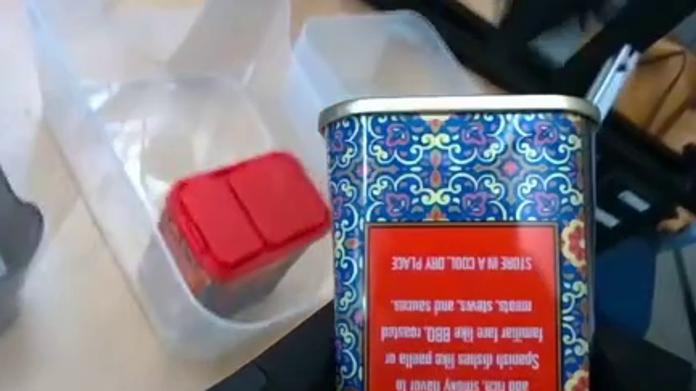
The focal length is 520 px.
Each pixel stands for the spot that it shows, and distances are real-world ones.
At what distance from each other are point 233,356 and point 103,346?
0.063 metres

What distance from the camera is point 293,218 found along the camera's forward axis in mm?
240

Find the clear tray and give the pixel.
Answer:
(111, 131)

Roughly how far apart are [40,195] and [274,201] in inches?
5.19

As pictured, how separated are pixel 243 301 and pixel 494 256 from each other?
217 mm

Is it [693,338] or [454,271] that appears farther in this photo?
[693,338]

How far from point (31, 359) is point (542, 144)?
9.86 inches

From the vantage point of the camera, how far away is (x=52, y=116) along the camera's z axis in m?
0.288

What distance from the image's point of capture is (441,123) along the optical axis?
0.258ft

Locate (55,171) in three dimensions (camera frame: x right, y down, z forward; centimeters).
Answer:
(-15.5, -1.2, 29.1)

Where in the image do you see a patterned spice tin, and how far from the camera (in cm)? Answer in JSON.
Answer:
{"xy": [457, 301], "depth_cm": 7.6}

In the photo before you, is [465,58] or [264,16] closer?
[264,16]

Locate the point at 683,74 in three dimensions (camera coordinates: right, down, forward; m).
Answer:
(0.661, -0.238, 0.988)

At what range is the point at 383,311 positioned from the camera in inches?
3.05

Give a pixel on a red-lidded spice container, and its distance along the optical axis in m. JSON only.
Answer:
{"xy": [243, 232], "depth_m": 0.225}

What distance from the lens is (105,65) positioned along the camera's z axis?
1.095ft

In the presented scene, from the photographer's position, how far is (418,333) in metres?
0.076

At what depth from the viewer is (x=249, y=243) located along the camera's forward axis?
224mm

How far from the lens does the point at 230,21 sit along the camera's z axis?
1.155ft

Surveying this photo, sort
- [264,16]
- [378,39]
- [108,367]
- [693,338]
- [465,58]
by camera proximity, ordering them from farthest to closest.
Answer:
[693,338]
[465,58]
[378,39]
[264,16]
[108,367]
